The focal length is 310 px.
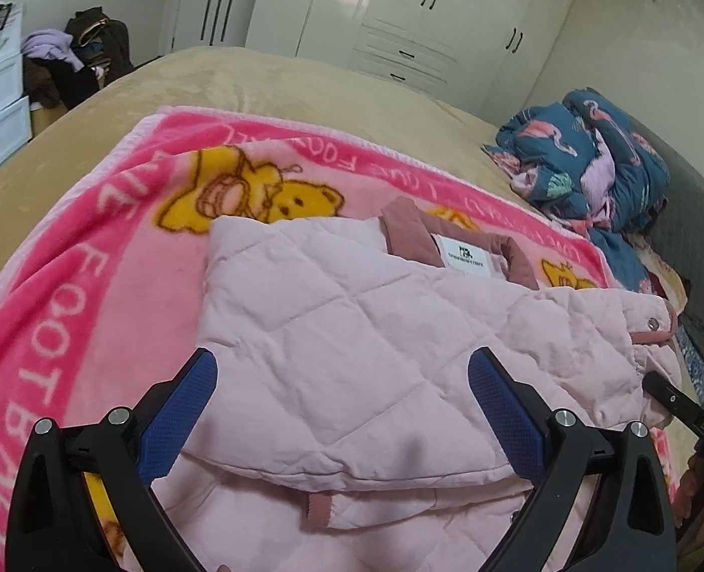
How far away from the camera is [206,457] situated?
134 millimetres

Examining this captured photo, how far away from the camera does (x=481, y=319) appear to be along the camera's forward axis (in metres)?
0.23

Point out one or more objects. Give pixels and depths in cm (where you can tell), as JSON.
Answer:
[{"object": "pale pink quilted jacket", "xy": [341, 349], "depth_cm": 18.5}, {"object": "tan-covered bed", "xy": [240, 83], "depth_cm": 66.4}, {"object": "crumpled blue flamingo-print quilt", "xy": [597, 168], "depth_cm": 71.4}, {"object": "pink cartoon-bear blanket", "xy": [65, 259]}]

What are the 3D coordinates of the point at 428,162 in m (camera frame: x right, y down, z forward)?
(0.180, -0.284, 0.661)

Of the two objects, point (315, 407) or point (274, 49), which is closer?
point (315, 407)

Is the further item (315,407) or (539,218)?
(539,218)

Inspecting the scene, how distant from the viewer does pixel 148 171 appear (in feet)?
0.90

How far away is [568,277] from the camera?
20.12 inches

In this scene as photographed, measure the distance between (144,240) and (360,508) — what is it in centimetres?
29.3

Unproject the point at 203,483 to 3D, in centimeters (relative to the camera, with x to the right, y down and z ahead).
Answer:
(-8.4, 11.6, 13.7)

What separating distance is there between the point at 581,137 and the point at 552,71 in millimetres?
1908

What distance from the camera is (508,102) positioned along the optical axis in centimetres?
215.6

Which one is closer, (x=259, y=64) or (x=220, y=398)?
(x=220, y=398)

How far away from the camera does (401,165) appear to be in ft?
1.74

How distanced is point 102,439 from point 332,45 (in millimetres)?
2482

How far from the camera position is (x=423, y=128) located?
2.809 feet

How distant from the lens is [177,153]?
33.2cm

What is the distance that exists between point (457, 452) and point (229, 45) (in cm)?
320.8
